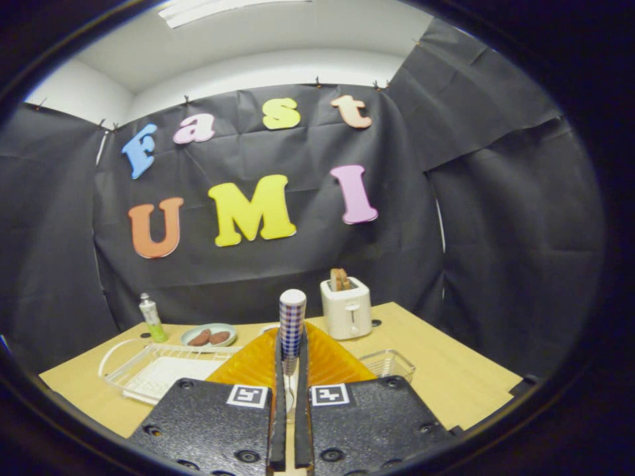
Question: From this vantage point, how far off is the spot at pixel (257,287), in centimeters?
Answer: 84

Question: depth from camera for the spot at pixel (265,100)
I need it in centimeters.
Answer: 90

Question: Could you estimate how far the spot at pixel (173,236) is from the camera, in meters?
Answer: 0.79

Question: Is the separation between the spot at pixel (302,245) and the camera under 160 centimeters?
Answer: Yes

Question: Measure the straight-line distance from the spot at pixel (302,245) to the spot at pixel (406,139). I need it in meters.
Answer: 0.85

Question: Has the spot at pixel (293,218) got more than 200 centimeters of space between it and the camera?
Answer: No

